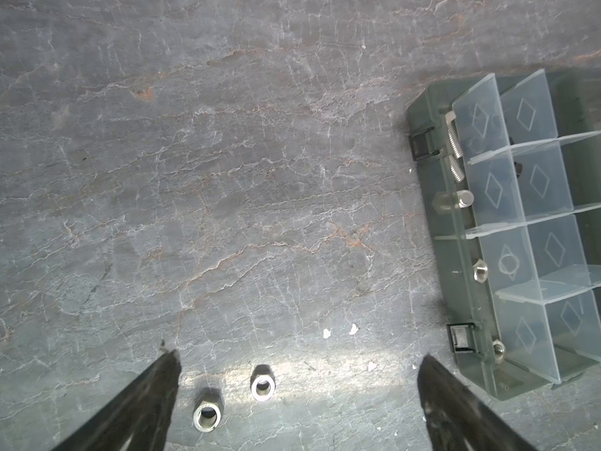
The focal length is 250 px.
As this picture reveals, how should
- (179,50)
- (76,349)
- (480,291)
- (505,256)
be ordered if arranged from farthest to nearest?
(480,291) → (505,256) → (179,50) → (76,349)

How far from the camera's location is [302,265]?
0.257 m

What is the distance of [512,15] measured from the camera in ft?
1.083

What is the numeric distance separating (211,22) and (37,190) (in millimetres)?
219

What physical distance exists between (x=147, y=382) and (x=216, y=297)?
0.537ft

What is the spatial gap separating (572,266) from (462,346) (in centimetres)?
14.0

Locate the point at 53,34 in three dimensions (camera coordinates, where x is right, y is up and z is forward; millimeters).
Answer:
(-226, 164, 225)

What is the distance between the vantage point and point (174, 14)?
0.247 metres

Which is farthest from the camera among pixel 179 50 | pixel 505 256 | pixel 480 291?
pixel 480 291

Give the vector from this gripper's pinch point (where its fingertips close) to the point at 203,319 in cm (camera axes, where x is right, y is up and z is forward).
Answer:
(-9.0, -3.3, 14.0)

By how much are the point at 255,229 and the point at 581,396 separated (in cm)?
43.4

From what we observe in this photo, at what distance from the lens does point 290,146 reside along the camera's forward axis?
262 millimetres

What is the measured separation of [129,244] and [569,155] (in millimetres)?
488

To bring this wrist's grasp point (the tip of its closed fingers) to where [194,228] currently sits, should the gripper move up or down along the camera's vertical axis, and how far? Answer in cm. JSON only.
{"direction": "up", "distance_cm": 4.7}

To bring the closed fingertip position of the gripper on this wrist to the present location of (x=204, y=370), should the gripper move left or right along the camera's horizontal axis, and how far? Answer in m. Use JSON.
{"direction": "left", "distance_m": 0.087}

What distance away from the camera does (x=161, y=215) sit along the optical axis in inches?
9.21

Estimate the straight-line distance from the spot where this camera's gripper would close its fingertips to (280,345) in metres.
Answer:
0.165

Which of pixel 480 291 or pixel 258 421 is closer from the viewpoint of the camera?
pixel 258 421

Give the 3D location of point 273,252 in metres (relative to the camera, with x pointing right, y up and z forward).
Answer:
(-0.027, -0.025, 0.252)

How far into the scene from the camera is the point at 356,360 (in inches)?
10.33

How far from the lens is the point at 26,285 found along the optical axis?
210mm

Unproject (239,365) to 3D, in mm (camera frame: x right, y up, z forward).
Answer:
(-58, -124, 240)

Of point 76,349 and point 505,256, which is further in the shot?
point 505,256

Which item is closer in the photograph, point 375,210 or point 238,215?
point 238,215

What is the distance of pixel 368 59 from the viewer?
285 millimetres

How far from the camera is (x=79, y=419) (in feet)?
0.697

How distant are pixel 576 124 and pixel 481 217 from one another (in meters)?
0.148
